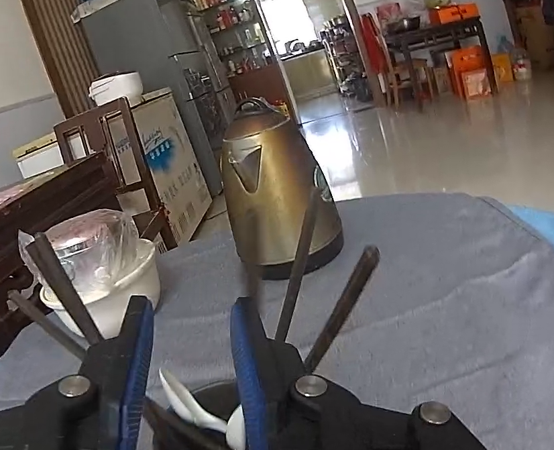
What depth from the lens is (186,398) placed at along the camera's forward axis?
21.0 centimetres

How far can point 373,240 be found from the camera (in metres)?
0.547

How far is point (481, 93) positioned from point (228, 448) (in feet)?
12.765

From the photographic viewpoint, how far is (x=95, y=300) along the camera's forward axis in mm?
440

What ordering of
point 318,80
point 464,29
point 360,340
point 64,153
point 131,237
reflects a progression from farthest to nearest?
point 318,80
point 464,29
point 64,153
point 131,237
point 360,340

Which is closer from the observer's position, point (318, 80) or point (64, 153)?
point (64, 153)

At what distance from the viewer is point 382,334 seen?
378 mm

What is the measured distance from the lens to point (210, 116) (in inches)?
116.84

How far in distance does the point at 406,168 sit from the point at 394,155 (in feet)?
0.860

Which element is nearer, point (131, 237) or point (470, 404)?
point (470, 404)

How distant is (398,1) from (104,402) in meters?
4.403

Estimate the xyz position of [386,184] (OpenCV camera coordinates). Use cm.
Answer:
(61.2, -21.5, 222.4)

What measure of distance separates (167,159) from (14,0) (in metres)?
1.401

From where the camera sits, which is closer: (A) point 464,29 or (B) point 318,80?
(A) point 464,29

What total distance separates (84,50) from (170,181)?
1313mm

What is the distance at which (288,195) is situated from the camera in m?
0.489

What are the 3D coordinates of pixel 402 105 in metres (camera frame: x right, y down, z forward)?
(1.249, -1.113, 3.767)

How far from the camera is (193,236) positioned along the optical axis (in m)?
2.323

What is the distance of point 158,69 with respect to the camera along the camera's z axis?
8.449ft

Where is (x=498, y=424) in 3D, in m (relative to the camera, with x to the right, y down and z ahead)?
(0.169, 0.143, 0.243)

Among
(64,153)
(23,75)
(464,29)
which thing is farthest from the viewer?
(464,29)

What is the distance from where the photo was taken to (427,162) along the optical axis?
7.615 feet

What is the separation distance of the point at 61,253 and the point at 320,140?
10.346ft
